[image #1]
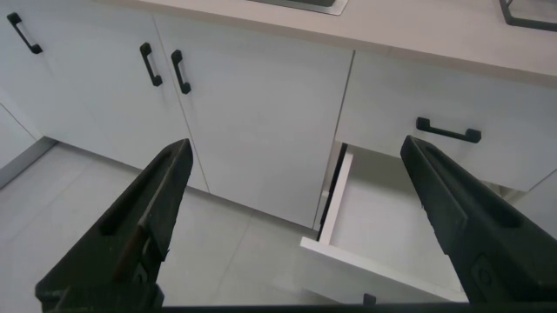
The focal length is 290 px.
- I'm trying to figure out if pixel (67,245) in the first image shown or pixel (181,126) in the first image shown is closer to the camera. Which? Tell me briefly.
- Pixel (181,126) in the first image shown, by the look of it.
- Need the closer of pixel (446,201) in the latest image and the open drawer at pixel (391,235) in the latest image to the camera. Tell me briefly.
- Pixel (446,201) in the latest image is closest.
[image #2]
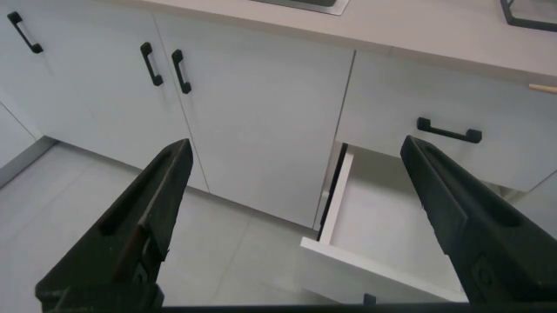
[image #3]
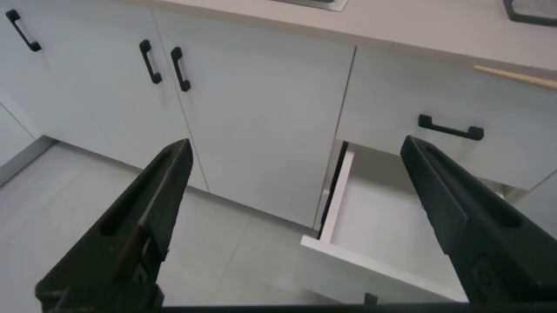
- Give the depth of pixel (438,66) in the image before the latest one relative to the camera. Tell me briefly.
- About 16.0 in from the camera.
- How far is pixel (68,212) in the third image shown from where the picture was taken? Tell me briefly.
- Maybe 41.5 in.
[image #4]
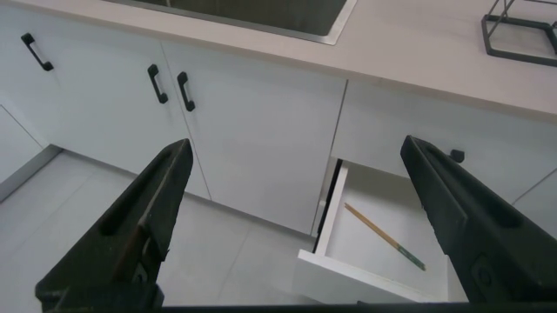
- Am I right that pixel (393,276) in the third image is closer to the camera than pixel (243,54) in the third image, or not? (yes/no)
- yes
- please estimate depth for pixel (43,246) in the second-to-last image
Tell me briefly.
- Depth: 38.4 in.
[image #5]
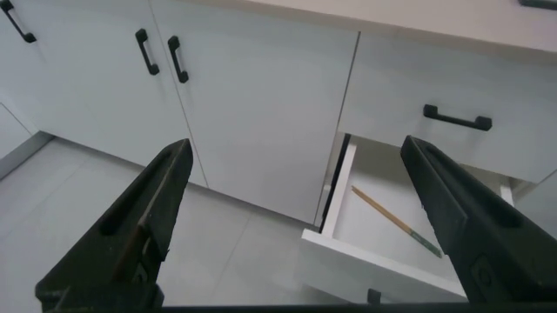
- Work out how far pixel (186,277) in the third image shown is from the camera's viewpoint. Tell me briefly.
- Maybe 35.9 in.
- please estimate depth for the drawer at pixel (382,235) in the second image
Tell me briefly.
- I'd say 25.7 in.
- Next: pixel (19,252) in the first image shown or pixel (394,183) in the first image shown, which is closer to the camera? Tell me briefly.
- Pixel (394,183) in the first image shown, by the look of it.
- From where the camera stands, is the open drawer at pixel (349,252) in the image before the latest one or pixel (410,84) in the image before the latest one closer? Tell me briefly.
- Pixel (410,84) in the image before the latest one is nearer the lens.
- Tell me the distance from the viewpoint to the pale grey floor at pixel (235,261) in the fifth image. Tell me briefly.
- Roughly 36.3 in from the viewpoint.
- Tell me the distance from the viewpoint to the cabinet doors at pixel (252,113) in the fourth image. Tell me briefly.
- Estimated at 24.8 in.
